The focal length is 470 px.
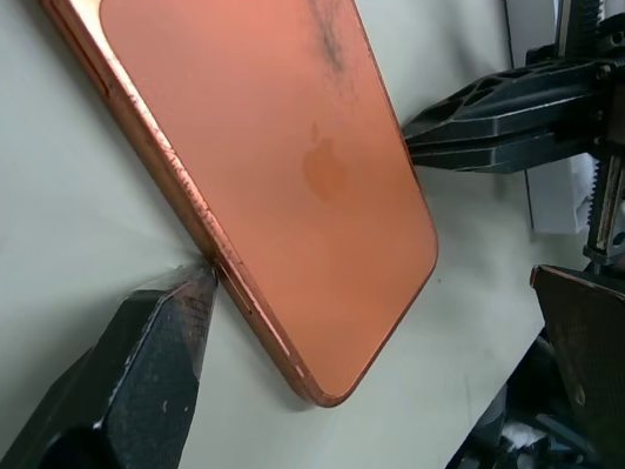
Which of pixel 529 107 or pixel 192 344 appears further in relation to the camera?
pixel 529 107

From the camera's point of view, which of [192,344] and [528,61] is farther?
[528,61]

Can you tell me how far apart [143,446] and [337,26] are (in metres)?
0.098

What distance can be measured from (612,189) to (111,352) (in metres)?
0.165

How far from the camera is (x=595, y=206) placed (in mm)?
166

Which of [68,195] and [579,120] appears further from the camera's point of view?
[579,120]

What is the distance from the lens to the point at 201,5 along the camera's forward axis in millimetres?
87

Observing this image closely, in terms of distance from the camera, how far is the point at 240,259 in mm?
96

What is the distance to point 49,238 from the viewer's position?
0.266ft

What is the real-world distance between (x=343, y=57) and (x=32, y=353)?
9.2cm

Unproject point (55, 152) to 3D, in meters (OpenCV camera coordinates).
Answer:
(-0.044, -0.014, 0.080)

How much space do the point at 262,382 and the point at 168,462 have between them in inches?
1.61

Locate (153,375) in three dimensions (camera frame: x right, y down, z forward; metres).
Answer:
(-0.023, 0.020, 0.066)

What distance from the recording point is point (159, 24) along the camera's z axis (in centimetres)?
8.2

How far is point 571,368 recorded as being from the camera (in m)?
0.084

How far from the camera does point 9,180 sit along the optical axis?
0.251 ft

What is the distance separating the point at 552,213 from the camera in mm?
223

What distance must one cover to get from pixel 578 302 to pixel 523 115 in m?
0.073

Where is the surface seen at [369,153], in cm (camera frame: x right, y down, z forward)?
(1.5, -2.2, 12.4)

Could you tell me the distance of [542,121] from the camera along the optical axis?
140 mm

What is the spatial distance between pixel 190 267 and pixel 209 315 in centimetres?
1.2
